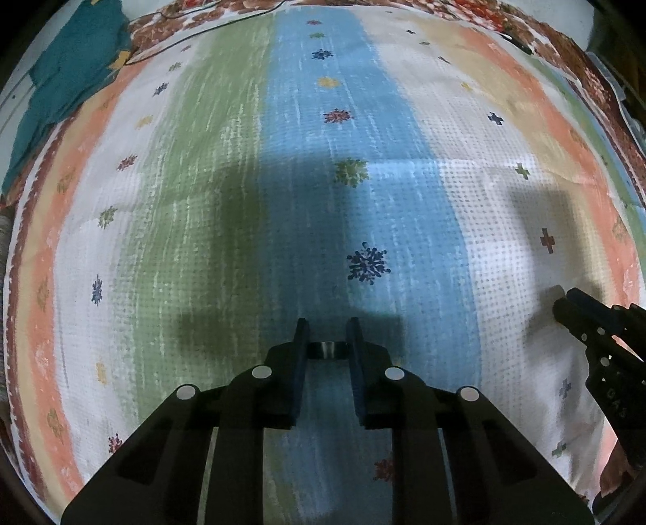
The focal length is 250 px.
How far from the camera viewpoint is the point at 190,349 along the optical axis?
0.373 ft

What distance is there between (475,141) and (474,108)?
2.00 inches

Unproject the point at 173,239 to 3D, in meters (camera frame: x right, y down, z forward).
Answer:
(-0.095, -0.017, 0.132)

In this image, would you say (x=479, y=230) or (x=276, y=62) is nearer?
(x=479, y=230)

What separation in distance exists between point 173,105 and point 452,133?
25.4 cm

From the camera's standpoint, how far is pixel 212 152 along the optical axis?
151 mm

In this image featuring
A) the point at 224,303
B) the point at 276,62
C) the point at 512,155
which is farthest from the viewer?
the point at 276,62

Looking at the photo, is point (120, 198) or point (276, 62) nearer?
point (120, 198)

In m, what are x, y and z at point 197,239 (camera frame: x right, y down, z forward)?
(-0.077, -0.016, 0.132)

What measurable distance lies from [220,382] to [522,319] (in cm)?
17.8

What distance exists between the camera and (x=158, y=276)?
0.124 meters

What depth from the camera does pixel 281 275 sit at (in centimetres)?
12.8

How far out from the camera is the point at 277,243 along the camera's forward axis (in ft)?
0.435

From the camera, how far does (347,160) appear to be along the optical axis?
0.478ft

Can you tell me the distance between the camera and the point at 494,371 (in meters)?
0.110

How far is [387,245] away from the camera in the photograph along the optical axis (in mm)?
131

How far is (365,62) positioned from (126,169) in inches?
9.56

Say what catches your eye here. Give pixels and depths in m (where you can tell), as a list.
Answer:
- rug [201,201]: 0.140 m
- dark band ring [327,349]
